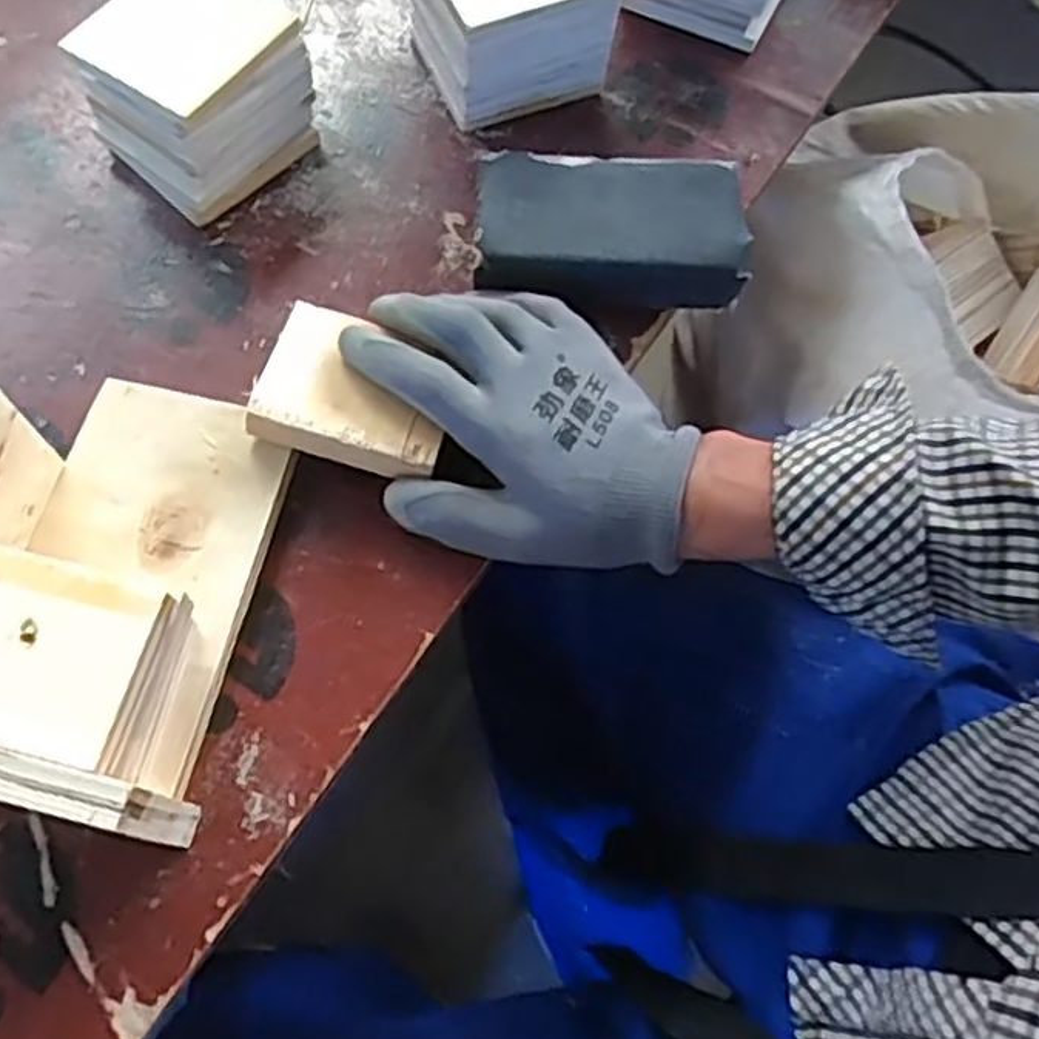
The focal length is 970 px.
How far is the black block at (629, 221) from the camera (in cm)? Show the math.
Endpoints: (477, 227), (751, 240)
True size ≈ 14.6 cm
Apparent size = √((751 - 477)² + (240 - 227)²) = 274 px
Depth = focal length · true size / apparent size = 970 · 14.6 / 274 = 51.7 cm
